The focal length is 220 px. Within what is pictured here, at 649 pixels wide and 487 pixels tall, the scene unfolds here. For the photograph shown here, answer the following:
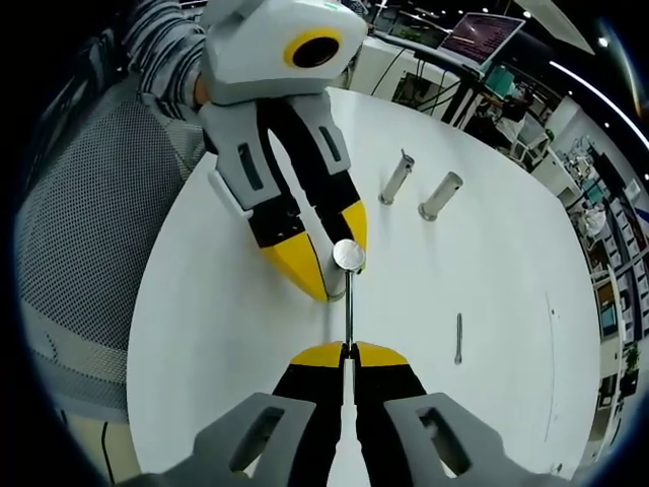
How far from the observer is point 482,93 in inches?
43.33

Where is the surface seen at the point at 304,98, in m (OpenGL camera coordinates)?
(-0.021, 0.095, -0.112)

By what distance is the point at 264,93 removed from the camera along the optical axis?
0.088 meters

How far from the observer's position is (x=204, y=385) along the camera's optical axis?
11.7 centimetres

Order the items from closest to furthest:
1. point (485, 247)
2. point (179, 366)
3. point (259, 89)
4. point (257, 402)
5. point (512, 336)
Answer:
point (257, 402)
point (259, 89)
point (179, 366)
point (512, 336)
point (485, 247)

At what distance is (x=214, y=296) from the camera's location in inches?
6.02

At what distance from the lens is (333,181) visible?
5.04 inches

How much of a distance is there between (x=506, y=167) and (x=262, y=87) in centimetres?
63.0

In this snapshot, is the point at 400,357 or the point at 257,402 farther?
the point at 400,357

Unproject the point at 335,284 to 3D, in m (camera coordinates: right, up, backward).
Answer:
(-0.002, -0.026, -0.154)

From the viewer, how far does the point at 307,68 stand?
0.257ft

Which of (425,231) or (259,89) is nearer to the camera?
(259,89)

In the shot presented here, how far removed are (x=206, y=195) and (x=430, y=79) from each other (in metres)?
1.971

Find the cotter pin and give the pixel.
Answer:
(350, 312)

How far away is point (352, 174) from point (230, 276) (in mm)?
180

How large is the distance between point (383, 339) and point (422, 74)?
199.9 cm

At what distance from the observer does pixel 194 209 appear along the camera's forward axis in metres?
0.185

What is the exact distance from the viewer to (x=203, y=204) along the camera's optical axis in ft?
0.624
